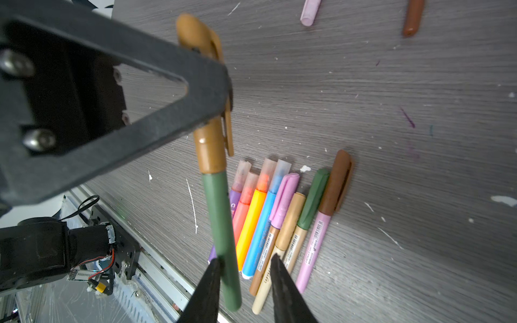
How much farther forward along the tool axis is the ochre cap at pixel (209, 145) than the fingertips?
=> Approx. 0.010 meters
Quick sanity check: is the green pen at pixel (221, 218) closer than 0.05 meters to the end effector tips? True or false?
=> True
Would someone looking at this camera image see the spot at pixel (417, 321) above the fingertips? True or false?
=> False
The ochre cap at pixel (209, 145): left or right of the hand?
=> Left
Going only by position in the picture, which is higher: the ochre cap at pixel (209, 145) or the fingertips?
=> The ochre cap at pixel (209, 145)
